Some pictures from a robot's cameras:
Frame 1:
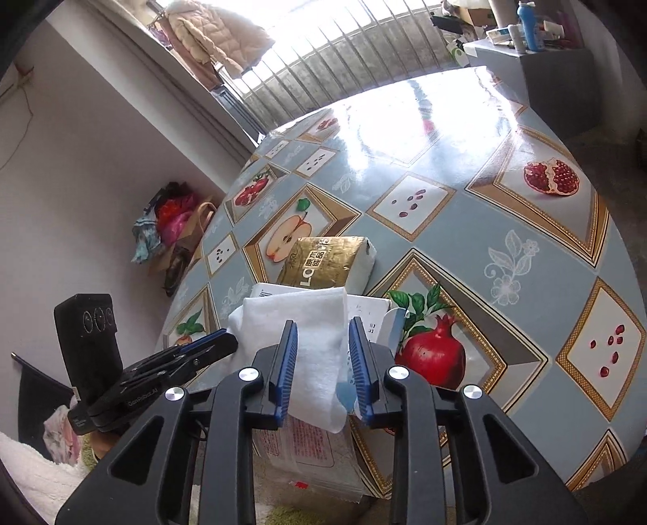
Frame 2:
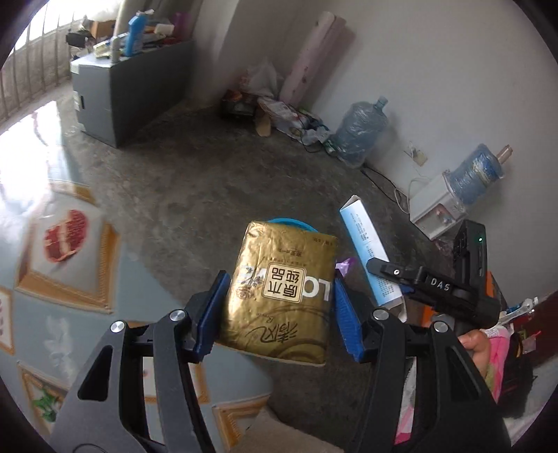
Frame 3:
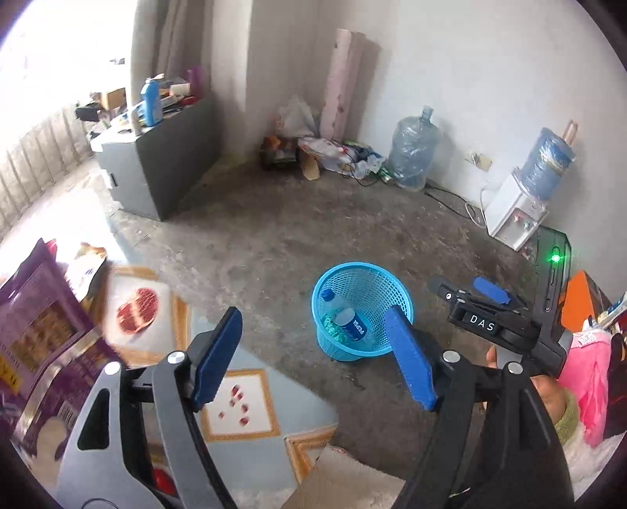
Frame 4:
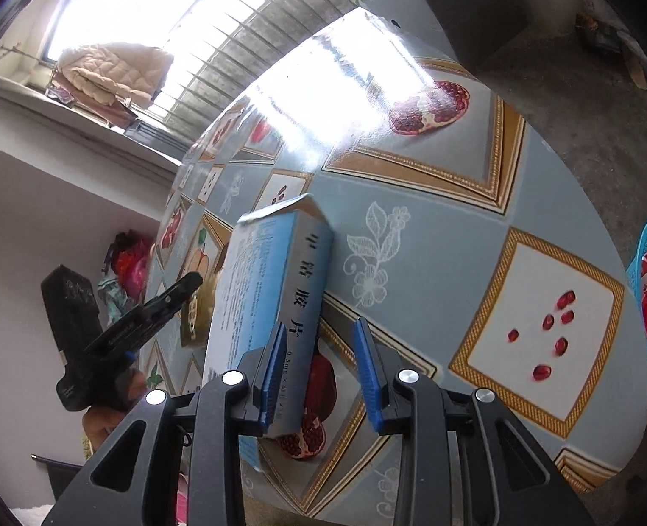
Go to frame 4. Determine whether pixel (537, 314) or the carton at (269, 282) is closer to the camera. Pixel (537, 314).
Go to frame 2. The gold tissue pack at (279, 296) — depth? About 0.098 m from the camera.
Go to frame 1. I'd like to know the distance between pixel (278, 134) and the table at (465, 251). approx 0.569 m
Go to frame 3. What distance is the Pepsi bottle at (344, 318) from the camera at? It's 0.625 m away.
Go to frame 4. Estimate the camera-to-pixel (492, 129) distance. Around 0.108 m.
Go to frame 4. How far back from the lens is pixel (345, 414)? Looks like 0.115 m.
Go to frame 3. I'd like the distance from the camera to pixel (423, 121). Around 1.103 m.
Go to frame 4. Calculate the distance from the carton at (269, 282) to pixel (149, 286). 0.408 m
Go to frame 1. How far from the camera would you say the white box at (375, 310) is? Depth: 0.138 m.
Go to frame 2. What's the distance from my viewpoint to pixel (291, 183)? 0.967 m or so.
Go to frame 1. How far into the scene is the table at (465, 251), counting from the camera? Estimated at 0.162 m.
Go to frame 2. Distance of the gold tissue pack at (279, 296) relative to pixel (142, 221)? Just about 0.692 m.
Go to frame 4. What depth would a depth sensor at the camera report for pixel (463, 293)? It's 0.099 m away.
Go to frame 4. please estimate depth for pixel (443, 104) 0.135 m from the camera.
